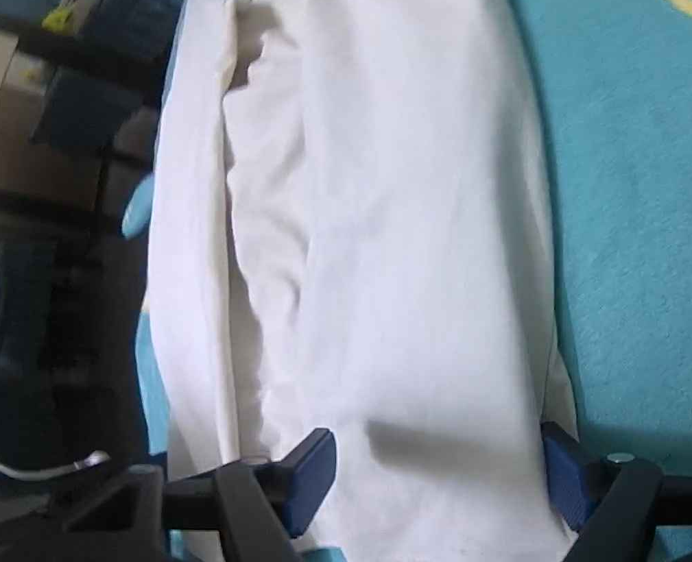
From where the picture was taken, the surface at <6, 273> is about 1.477 m away.
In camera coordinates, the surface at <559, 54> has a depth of 0.170 m.
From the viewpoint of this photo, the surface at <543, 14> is 0.178 m away.
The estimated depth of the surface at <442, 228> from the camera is 0.169 m.
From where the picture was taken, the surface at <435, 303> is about 0.164 m away.
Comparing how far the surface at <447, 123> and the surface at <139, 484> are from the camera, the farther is the surface at <447, 123>.
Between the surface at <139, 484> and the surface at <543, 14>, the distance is 0.210 m.
